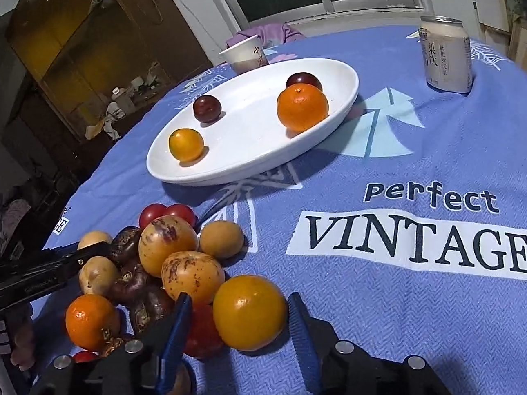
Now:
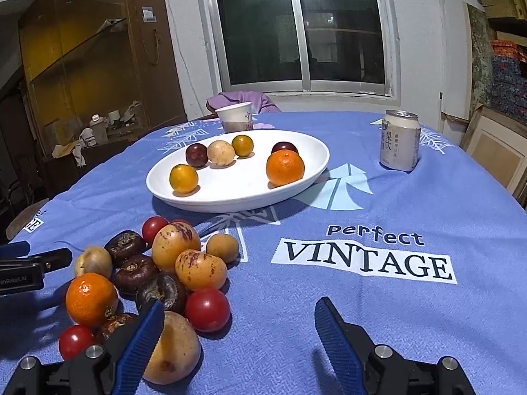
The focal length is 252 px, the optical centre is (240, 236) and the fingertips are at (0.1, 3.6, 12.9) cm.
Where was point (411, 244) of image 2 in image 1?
[481, 211]
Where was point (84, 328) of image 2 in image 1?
[87, 350]
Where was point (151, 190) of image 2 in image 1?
[149, 170]
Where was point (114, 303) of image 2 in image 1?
[113, 321]
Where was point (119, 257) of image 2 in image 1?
[121, 261]
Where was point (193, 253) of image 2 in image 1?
[174, 261]
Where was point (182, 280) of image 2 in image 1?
[170, 296]
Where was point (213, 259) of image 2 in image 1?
[198, 266]
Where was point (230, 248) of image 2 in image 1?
[228, 240]
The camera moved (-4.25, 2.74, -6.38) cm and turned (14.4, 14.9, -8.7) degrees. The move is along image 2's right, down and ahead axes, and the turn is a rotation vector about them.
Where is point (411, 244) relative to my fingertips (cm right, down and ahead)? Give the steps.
In image 1: (481, 211)
Lens distortion: large, but it mostly cancels out here
Corrected for the turn = (481, 211) rotated by (-14.4, -14.9, 8.7) degrees = (379, 300)
Shift in y = 300 − 244 = 56 px
Pixels from centre = 300 − 236 = 64 px
Depth = (focal length × move down − pixels from centre × move ahead) ÷ shift = (252 × 2.74 − 64 × (-6.38)) ÷ 56 = (690.48 − (-408.32)) ÷ 56 = 1098.8 ÷ 56 = 19.6 cm
Right of the camera ≈ 15.9 cm
Down from the camera ≈ 0.8 cm
Offset = (right, down, depth) − fingertips = (15.9, 0.8, 19.6) − (0.1, 3.6, 12.9) = (15.8, -2.8, 6.7) cm
Is that point where the fingertips would close? no
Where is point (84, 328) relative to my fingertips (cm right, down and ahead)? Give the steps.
In image 1: (87, 350)
Lens distortion: too large to triangulate
Depth by eye ≈ 15.1 cm
Right of the camera ≈ -11.5 cm
Down from the camera ≈ 6.8 cm
Offset = (right, down, depth) − fingertips = (-11.5, 6.8, 15.1) − (0.1, 3.6, 12.9) = (-11.6, 3.2, 2.2) cm
Is that point where the fingertips would close? no
